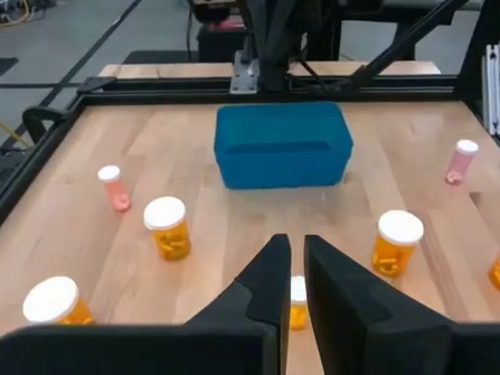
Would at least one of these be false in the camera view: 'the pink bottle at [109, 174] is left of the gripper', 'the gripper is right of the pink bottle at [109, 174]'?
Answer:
no
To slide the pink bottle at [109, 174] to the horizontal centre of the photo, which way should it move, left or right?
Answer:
right
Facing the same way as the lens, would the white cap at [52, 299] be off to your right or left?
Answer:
left
